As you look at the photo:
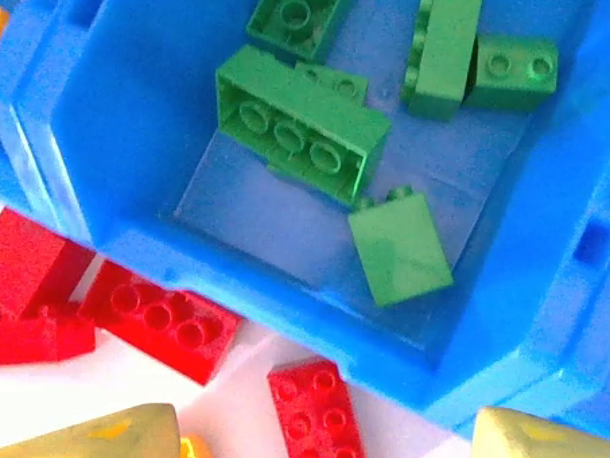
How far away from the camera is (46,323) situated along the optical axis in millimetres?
216

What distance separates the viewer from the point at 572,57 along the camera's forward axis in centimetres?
20.6

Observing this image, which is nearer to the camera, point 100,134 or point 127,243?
point 100,134

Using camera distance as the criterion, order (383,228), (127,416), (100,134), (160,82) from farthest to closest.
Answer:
1. (383,228)
2. (160,82)
3. (100,134)
4. (127,416)

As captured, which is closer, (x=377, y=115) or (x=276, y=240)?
(x=377, y=115)

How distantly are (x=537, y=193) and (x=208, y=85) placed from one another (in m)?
0.13

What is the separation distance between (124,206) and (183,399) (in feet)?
0.32

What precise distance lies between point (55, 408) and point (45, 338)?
50 mm

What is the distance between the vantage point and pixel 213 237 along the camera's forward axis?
0.24 meters

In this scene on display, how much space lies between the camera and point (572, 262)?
0.401 ft

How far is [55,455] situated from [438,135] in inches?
7.94

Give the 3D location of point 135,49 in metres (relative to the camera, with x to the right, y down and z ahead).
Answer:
(-0.050, -0.054, 0.160)

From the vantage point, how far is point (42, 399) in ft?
0.81

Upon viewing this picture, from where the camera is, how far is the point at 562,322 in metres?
0.12

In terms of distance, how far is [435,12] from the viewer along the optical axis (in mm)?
208

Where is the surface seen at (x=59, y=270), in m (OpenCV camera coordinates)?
(-0.104, 0.017, 0.226)

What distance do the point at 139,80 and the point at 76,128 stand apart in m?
0.03

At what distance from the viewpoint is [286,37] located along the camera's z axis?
0.23 metres

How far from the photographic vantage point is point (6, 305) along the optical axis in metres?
0.22

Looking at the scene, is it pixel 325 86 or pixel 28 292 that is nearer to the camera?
pixel 325 86

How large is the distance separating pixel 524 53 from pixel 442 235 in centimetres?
8.0

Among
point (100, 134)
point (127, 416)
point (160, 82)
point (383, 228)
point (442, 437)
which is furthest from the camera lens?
point (442, 437)

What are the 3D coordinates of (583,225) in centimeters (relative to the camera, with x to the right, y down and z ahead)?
(6.6, -0.1, 12.3)
